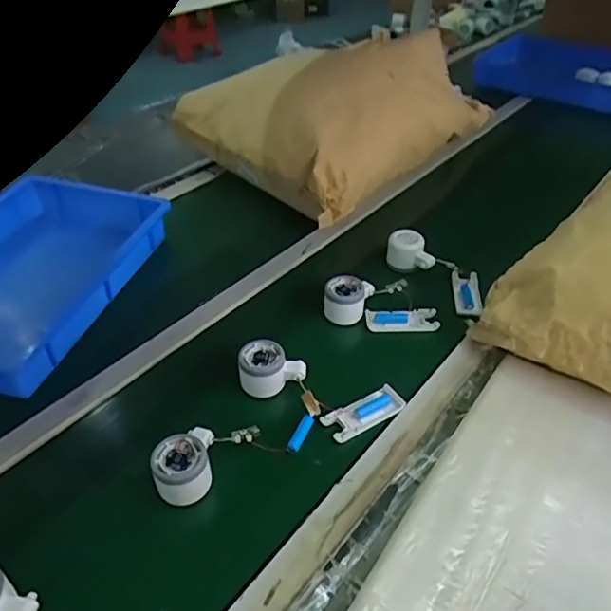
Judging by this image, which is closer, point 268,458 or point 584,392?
point 268,458

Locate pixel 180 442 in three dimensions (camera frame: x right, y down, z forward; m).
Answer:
(-0.135, 0.148, 0.591)

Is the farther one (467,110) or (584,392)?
(467,110)

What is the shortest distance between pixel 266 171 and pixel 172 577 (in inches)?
27.26

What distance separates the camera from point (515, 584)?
0.52 meters

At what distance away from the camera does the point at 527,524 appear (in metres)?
0.56

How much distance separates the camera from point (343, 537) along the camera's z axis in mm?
553

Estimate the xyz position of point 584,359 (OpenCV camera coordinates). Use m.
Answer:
(0.333, 0.064, 0.652)

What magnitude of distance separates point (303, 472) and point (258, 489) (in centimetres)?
5.3

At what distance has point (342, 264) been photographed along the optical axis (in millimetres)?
950

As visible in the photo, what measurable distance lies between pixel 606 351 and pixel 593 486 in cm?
15.1

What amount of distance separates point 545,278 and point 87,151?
1.02 m

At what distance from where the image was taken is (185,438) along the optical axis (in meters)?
0.59

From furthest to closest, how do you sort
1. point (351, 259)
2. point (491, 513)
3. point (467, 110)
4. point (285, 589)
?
point (467, 110) > point (351, 259) > point (491, 513) > point (285, 589)

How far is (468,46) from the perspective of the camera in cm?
201.6

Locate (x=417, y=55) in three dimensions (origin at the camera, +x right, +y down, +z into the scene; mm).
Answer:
(240, -534, 1170)

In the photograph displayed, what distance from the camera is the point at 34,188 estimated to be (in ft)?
3.17

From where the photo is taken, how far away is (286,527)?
0.60 m

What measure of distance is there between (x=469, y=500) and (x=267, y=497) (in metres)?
0.22

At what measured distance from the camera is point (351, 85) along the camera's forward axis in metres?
1.01

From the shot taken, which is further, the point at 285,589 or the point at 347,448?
the point at 347,448

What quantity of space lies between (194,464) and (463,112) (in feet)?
3.30

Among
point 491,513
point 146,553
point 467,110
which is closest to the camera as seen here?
point 491,513
